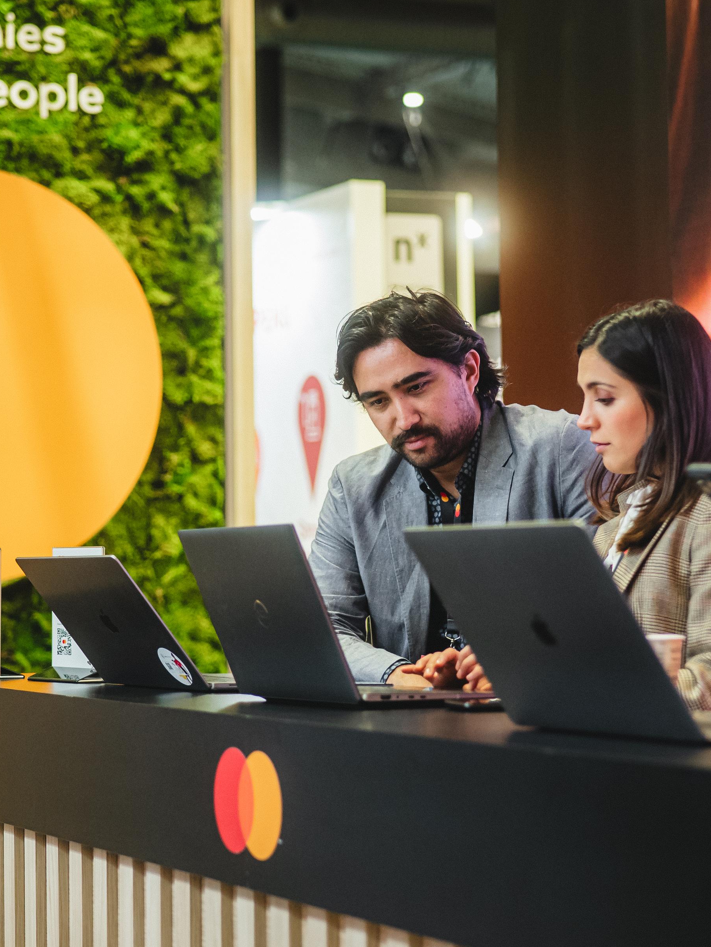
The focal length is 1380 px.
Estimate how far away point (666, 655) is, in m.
1.633
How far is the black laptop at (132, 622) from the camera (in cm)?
220.3
